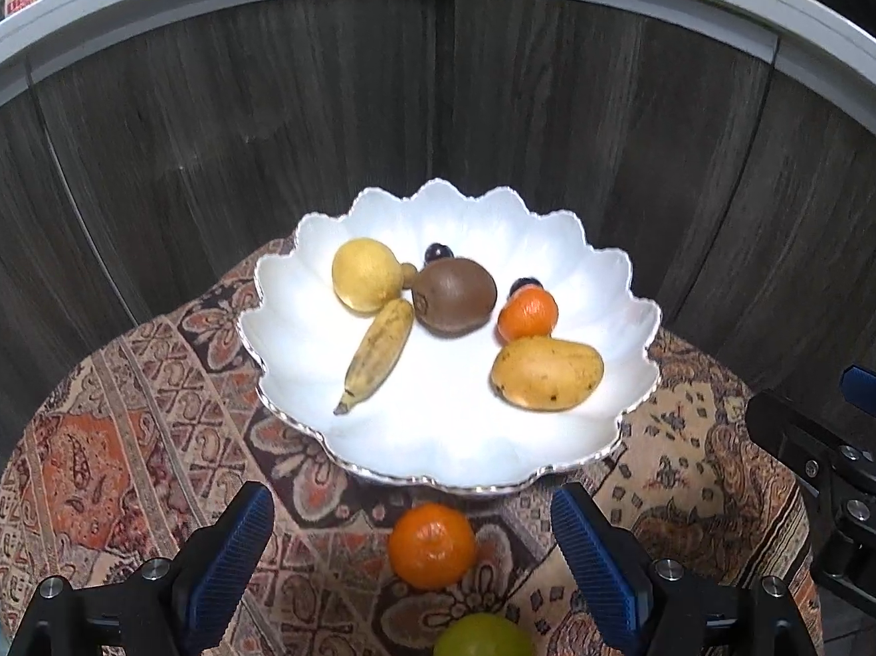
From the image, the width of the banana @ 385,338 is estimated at 3 cm.
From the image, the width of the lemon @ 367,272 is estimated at 5 cm.
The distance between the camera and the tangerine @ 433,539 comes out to 19 cm.
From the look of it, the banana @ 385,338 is 27 cm from the camera.
